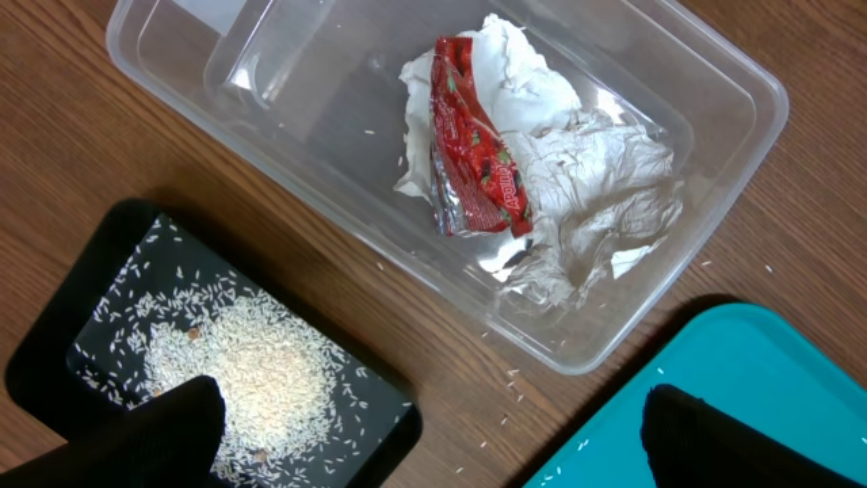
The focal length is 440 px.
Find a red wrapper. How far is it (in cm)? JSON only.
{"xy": [473, 161], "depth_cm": 28.1}
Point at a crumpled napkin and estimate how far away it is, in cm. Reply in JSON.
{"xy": [595, 190], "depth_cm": 30.1}
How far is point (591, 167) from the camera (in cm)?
30.3
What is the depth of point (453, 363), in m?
0.347
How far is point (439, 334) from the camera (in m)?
0.345
